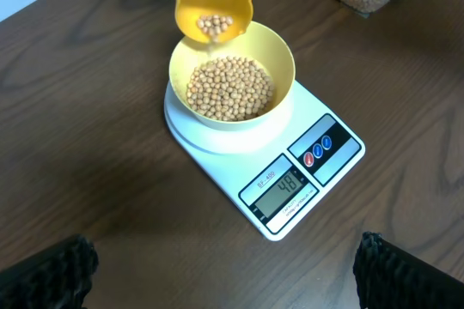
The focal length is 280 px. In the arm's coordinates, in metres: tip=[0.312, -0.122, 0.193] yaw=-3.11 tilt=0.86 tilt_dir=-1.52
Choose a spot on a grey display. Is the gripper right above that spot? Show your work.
Grey display: pixel (281, 196)
Going straight down, the gripper lands at: (229, 267)
Error right in the picture ~ 0.052 m
Error up in the picture ~ 0.066 m
Picture right, in the arm's axes = (cos(yaw), sin(yaw)) = (cos(-3.11), sin(-3.11)) = (-1.000, -0.032)
Picture up, in the arm's axes = (-sin(yaw), cos(yaw)) = (0.032, -1.000)
Move = error right * picture right + error up * picture up = 0.052 * (-1.000, -0.032) + 0.066 * (0.032, -1.000) = (-0.050, -0.068) m
Target = tip + move = (0.312, -0.122) + (-0.050, -0.068) = (0.262, -0.190) m
Distance to move = sqrt((-0.050)**2 + (-0.068)**2) = 0.084 m
Lined up (within 0.02 m)? 0.084 >= 0.02, so no
